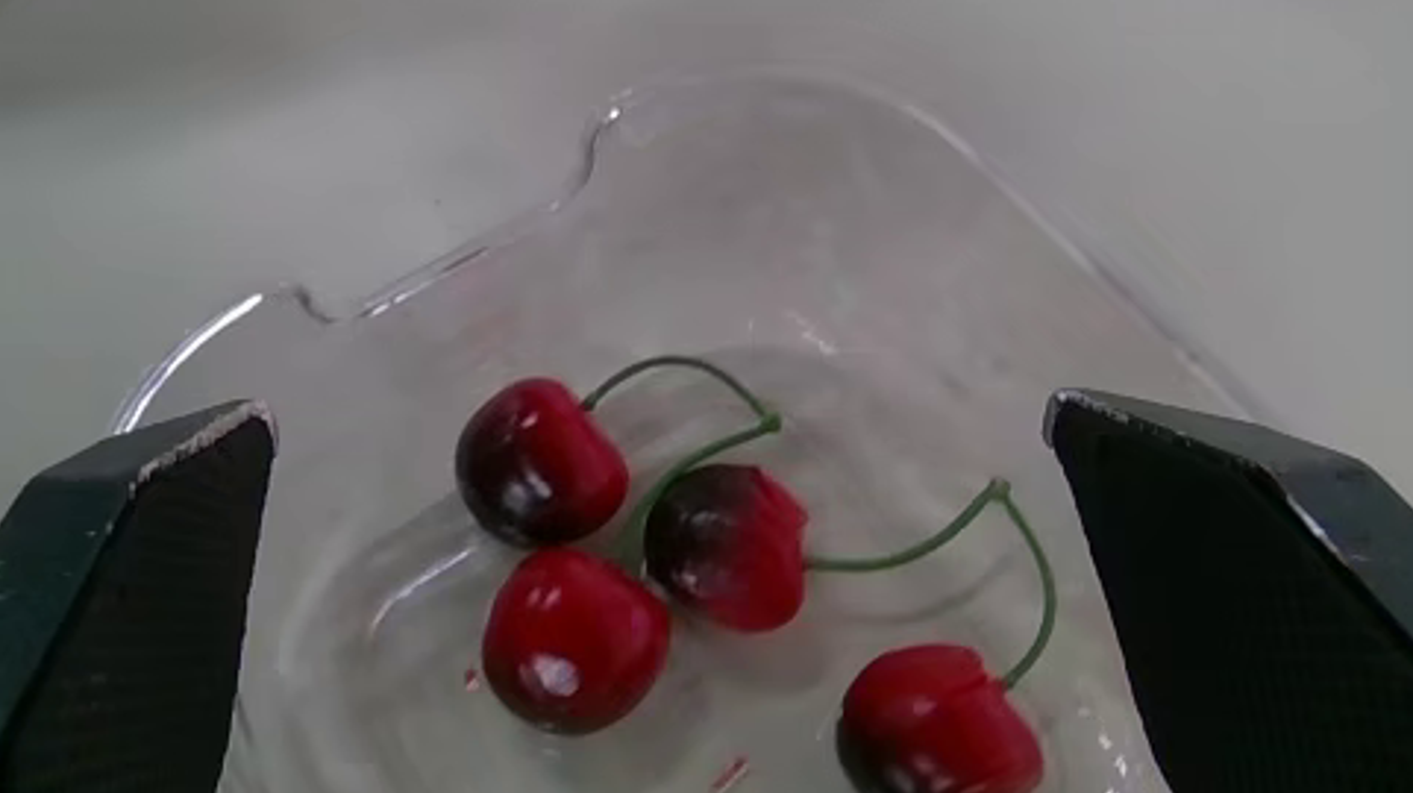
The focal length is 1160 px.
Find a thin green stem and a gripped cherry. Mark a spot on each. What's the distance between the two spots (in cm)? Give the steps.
Thin green stem: pixel (903, 559), depth ≈ 22.1 cm
Gripped cherry: pixel (539, 471), depth ≈ 21.7 cm
Gap across the image ≈ 7.2 cm
Depth gap = 22.1 − 21.7 = 0.4 cm
Straight-line distance = √(gap across the image² + depth gap²) = √(7.2² + 0.4²) = 7.2 cm
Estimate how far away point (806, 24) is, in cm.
29.2
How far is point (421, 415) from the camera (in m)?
0.245
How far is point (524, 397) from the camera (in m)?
0.222
